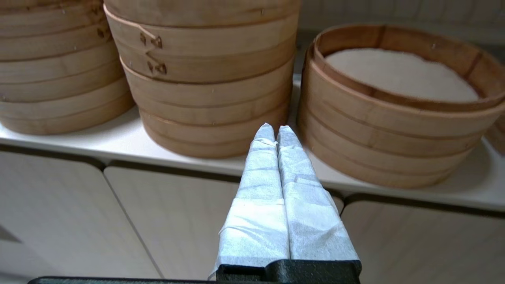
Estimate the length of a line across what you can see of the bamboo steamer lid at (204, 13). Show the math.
Real span ≈ 22.4 cm
Edges: (113, 13), (292, 13)
Apparent span = 292 - 113 = 179 px
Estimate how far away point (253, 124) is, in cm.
38.7
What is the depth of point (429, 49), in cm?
43.9
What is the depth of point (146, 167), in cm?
44.2
